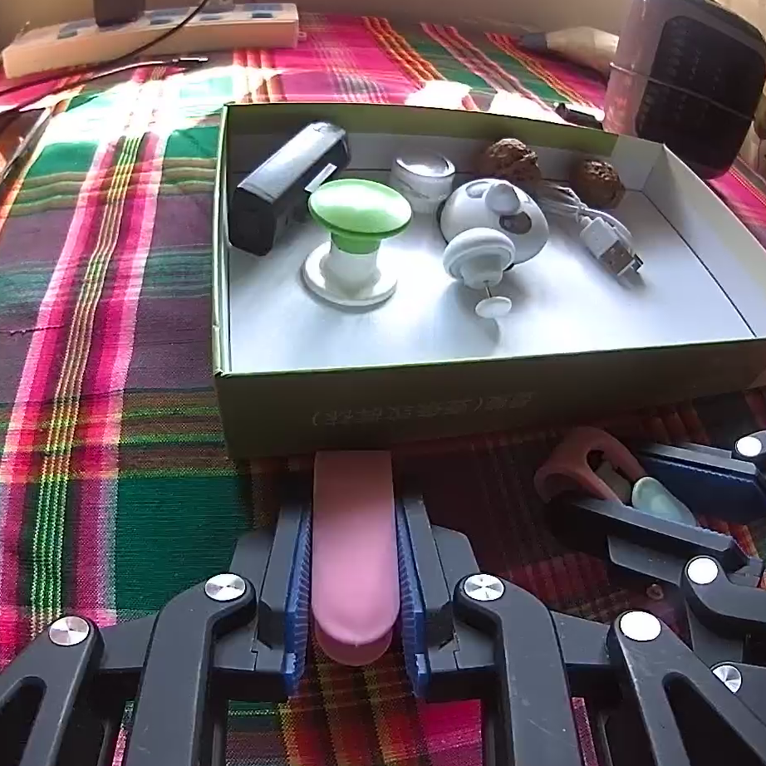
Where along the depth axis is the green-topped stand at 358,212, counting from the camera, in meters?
0.151 meters
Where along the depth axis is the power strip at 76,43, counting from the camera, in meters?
0.307 meters
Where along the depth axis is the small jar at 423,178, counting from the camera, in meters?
0.197 meters
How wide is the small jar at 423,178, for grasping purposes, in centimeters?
2.6 centimeters
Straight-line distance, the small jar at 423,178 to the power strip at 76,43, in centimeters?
32.3 centimeters
